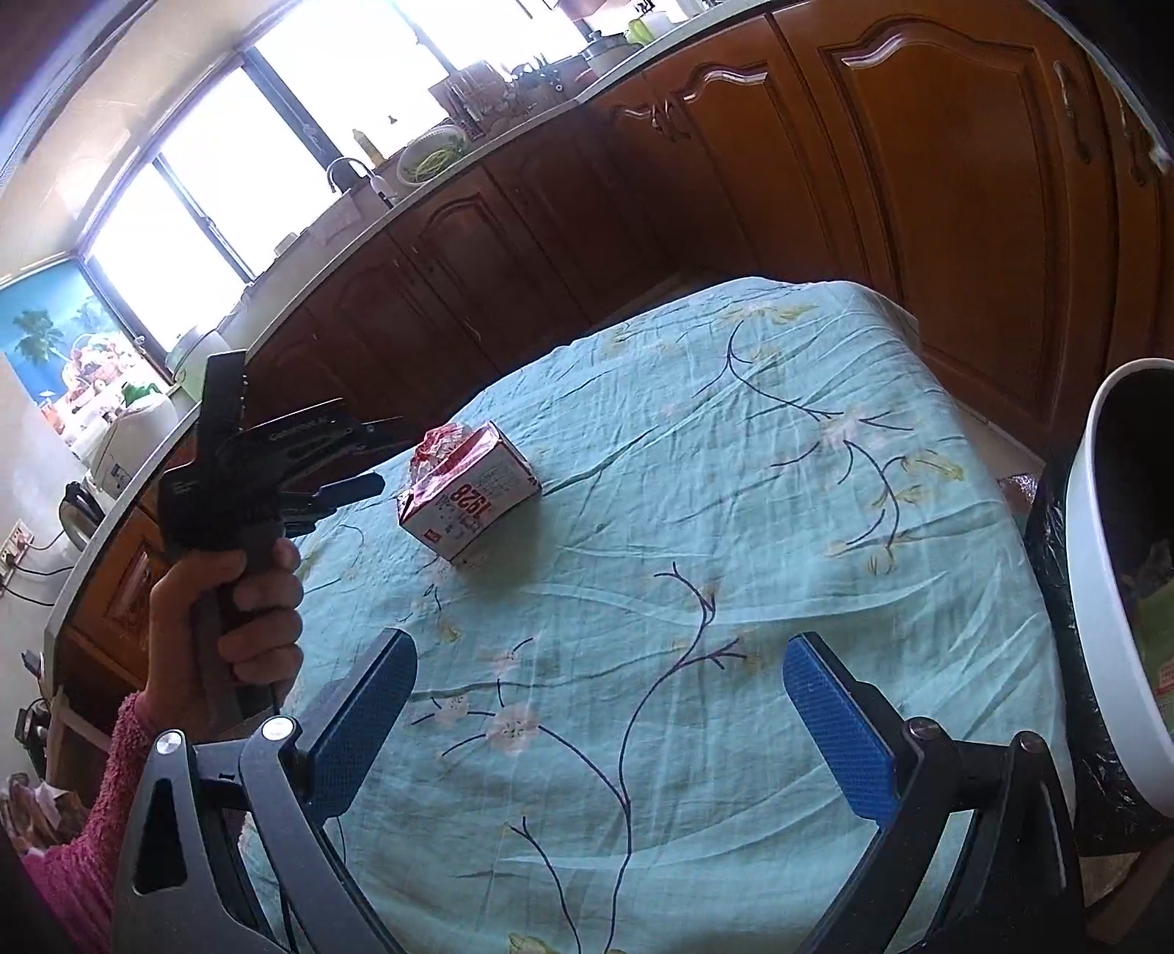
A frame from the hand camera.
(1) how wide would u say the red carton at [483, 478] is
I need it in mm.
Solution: 51 millimeters
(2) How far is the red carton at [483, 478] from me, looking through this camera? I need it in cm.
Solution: 27.4 centimeters
